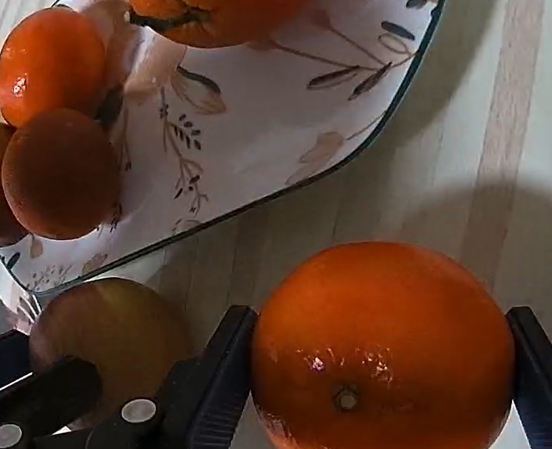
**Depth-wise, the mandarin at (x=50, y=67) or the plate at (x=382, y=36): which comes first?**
The plate.

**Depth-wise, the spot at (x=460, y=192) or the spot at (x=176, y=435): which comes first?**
The spot at (x=176, y=435).

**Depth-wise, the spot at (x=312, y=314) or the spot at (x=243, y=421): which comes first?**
The spot at (x=312, y=314).

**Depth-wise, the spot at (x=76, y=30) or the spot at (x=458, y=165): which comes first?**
The spot at (x=458, y=165).

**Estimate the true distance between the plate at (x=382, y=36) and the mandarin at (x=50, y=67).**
Somewhere around 15.0 cm.

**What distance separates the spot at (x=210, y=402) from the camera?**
8.6 cm from the camera.

